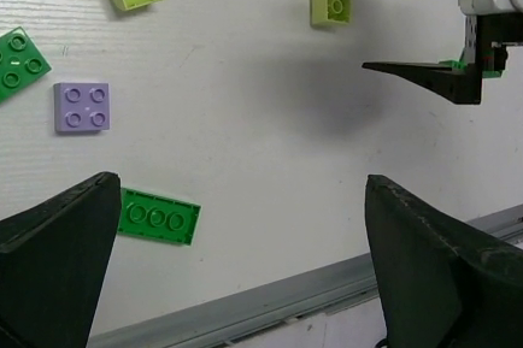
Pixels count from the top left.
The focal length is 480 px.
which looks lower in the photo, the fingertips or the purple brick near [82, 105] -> The fingertips.
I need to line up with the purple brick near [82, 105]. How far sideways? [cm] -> Left: 11.0 centimeters.
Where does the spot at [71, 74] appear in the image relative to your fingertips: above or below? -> Above.
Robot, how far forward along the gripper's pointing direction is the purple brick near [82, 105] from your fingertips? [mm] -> About 127 millimeters.
